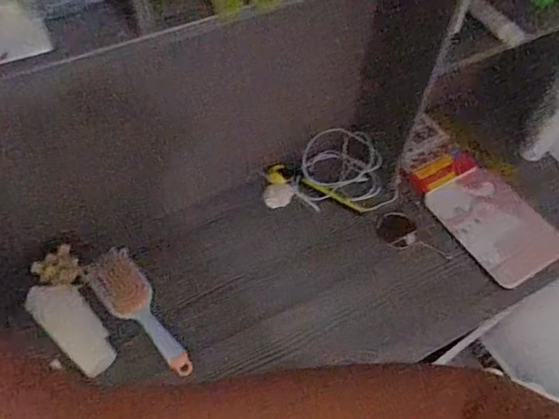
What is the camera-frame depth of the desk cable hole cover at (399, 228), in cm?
78.4
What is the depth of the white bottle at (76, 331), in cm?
66.7
